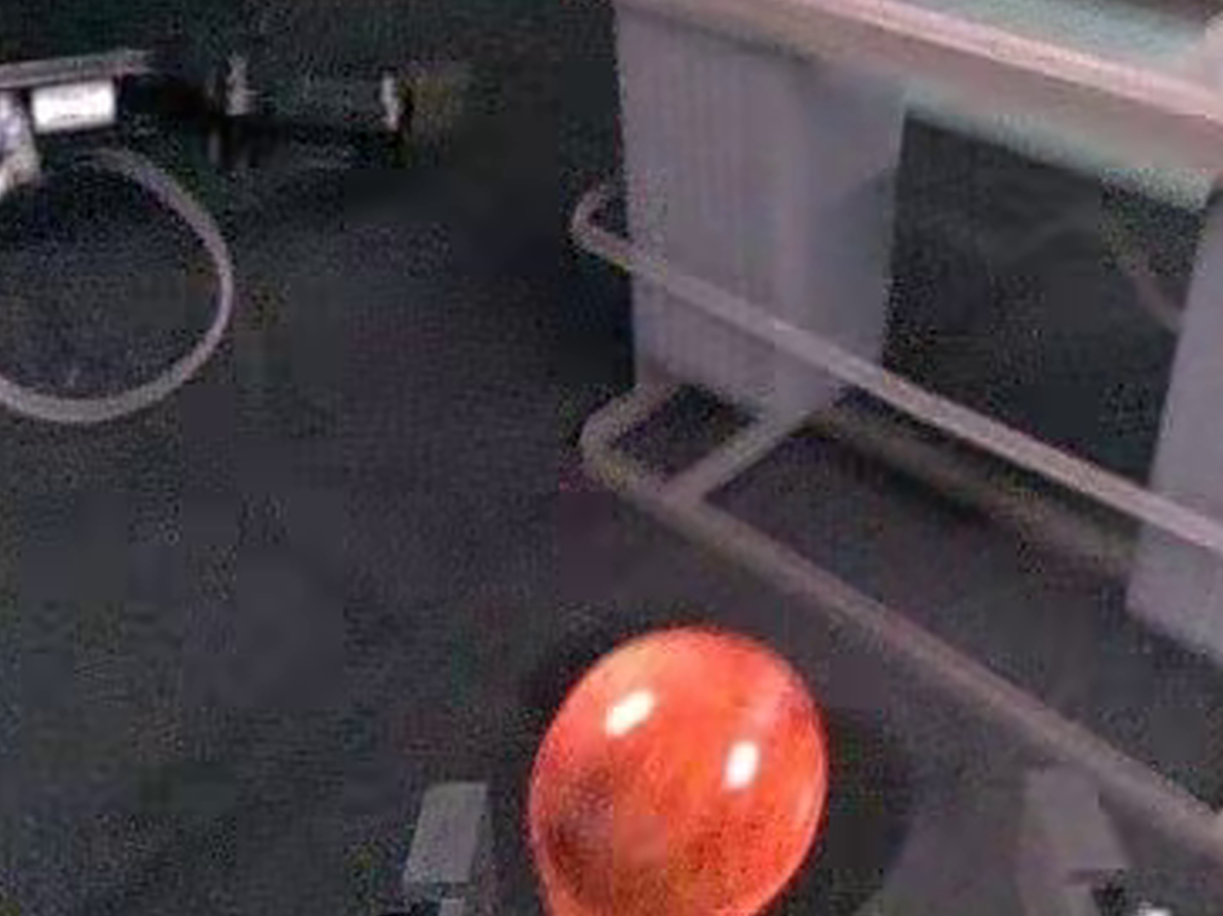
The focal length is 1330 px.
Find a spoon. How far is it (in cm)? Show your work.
Location: (678, 769)
Opposite edges: (539, 877), (773, 900)
Apparent size = √((773 − 539)² + (900 − 877)²) = 235 px
Real size ≈ 4.7 cm
Distance = focal length × real size ÷ apparent size = 1330 × 4.7 ÷ 235 = 26.6 cm
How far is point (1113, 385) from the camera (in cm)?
41.1
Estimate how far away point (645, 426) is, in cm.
40.6
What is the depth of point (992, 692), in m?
0.312
